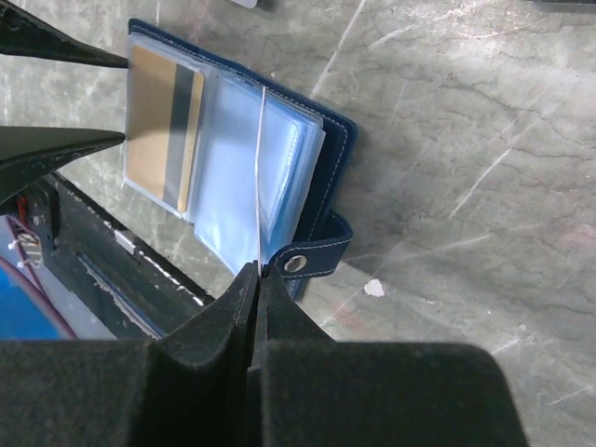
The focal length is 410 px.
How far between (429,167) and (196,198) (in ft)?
0.415

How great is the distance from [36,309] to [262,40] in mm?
508

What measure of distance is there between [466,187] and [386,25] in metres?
0.066

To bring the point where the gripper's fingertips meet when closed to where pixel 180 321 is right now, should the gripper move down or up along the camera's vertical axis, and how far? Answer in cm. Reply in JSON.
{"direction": "down", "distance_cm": 5.6}

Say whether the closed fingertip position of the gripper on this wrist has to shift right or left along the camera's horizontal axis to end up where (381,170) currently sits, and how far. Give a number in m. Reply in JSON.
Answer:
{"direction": "right", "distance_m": 0.048}

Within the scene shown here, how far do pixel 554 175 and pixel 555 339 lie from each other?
0.058m

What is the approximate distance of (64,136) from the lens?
217 millimetres

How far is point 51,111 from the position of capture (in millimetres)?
345

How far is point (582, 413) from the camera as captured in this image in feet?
0.479

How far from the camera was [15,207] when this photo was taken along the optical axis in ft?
1.395

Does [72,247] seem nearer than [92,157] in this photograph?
No

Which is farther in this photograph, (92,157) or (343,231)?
(92,157)

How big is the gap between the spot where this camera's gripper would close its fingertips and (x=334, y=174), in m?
0.053

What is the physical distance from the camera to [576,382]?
144 millimetres

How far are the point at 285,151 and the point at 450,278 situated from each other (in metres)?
0.084

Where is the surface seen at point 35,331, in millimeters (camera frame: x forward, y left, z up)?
(483, 327, -134)

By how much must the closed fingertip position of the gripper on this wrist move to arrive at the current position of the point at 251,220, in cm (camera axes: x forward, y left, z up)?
(4.4, 0.8, 2.0)

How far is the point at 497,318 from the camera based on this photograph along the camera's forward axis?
15.5 cm

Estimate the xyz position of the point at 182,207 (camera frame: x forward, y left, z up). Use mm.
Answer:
(232, 67, 10)

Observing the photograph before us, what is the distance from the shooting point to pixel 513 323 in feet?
0.499

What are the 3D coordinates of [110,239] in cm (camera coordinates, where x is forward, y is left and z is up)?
(33.6, 16.1, -1.4)

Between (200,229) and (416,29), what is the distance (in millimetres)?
146

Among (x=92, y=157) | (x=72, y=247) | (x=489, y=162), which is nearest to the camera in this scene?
(x=489, y=162)

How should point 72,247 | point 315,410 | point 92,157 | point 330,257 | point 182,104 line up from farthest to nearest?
point 72,247, point 92,157, point 182,104, point 330,257, point 315,410

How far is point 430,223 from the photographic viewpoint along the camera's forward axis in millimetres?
161

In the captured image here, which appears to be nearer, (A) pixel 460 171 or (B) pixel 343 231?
(A) pixel 460 171

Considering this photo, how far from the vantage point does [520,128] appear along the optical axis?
134 millimetres
